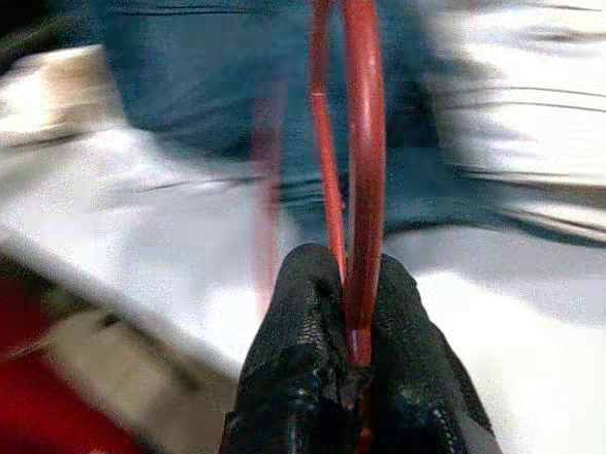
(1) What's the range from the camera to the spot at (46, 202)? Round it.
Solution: 33 centimetres
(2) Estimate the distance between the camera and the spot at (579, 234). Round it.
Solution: 17 centimetres
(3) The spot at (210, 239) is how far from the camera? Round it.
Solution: 24 centimetres
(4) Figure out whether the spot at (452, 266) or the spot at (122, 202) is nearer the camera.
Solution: the spot at (452, 266)
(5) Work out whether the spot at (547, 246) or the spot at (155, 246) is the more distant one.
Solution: the spot at (155, 246)
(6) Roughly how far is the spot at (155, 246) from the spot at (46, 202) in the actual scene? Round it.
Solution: 14 centimetres
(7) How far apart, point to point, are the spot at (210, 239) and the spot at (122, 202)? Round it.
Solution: 10 centimetres
